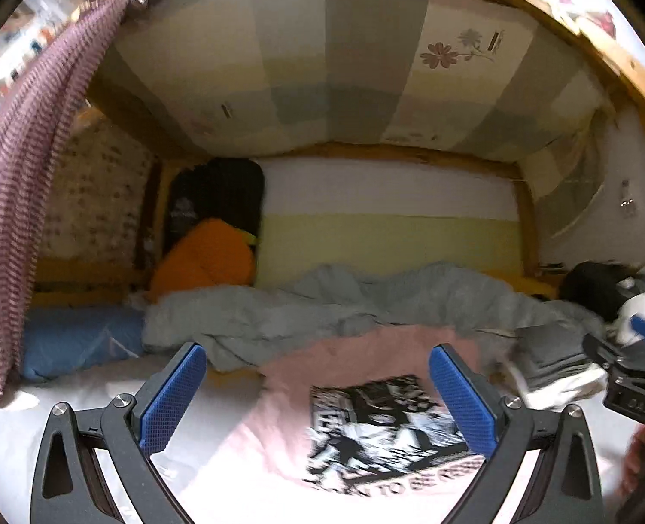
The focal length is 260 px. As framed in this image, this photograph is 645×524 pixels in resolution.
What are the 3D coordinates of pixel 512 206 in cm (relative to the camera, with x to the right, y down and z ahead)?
(111.2, -33.0, 123.1)

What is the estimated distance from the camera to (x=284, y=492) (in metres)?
0.20

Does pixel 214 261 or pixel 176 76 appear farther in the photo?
pixel 214 261

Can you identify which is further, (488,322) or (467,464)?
(488,322)

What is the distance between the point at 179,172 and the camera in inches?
46.52

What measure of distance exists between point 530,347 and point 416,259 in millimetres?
844

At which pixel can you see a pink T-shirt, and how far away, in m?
(352, 367), 0.602 m

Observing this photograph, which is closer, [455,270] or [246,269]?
[455,270]

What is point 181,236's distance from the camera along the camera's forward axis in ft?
3.75

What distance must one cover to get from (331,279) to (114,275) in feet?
3.04

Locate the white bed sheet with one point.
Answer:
(15,440)

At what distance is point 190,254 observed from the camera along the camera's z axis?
1.00 metres

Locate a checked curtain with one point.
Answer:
(12, 220)

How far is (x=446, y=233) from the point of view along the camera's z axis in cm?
121.8

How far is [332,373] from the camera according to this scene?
594mm

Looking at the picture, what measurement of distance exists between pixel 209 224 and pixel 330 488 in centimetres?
109.5

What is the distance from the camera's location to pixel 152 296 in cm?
91.1

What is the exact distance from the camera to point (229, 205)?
1156mm

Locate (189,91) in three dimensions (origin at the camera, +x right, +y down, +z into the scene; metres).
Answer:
(-0.426, -0.559, 0.647)

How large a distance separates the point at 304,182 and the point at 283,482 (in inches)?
47.12
